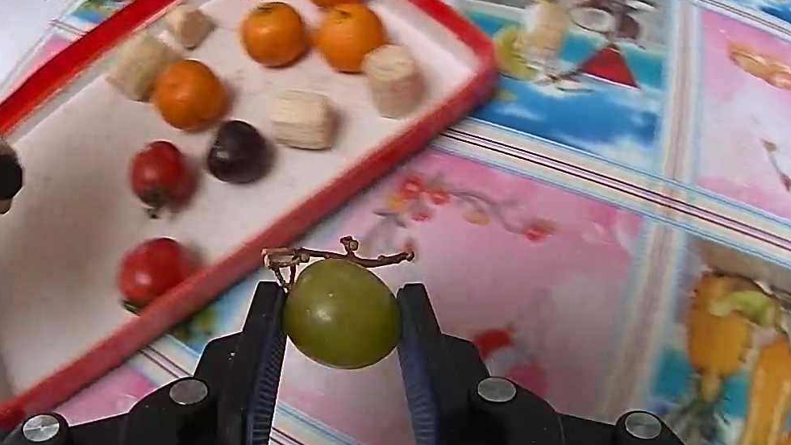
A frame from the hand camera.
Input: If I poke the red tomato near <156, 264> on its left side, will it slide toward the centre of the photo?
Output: yes
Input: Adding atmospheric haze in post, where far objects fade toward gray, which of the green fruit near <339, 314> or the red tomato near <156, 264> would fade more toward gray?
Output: the red tomato
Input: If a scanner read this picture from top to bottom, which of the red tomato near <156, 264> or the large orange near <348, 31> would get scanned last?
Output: the red tomato
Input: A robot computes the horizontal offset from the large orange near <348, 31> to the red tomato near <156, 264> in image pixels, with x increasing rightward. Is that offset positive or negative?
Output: negative
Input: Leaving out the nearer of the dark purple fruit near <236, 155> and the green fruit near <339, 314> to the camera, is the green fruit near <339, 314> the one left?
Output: no
